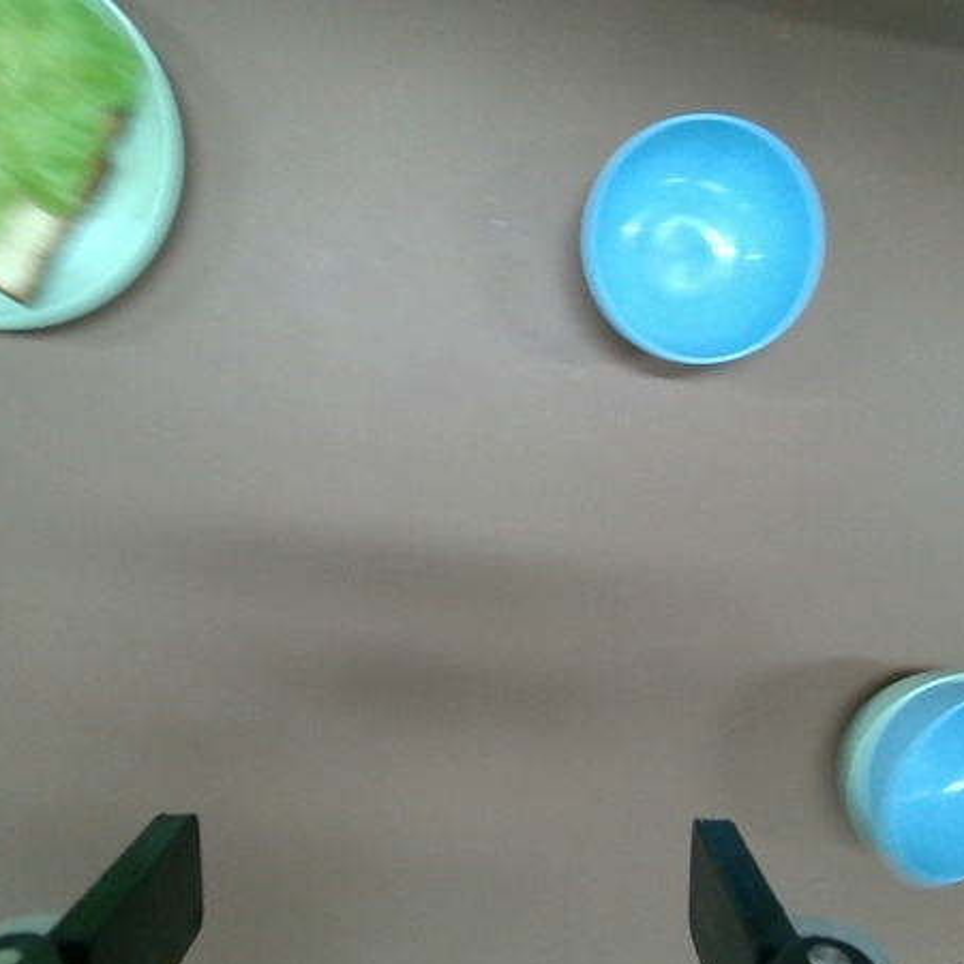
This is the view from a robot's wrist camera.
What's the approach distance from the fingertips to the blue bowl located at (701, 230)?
Roughly 36.0 cm ahead of the tips.
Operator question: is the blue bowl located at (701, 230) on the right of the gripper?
yep
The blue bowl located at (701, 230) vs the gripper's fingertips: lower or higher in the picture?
In the picture, the blue bowl located at (701, 230) appears higher than the gripper's fingertips.
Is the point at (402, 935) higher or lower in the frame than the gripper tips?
In the frame, the point at (402, 935) appears lower than the gripper tips.
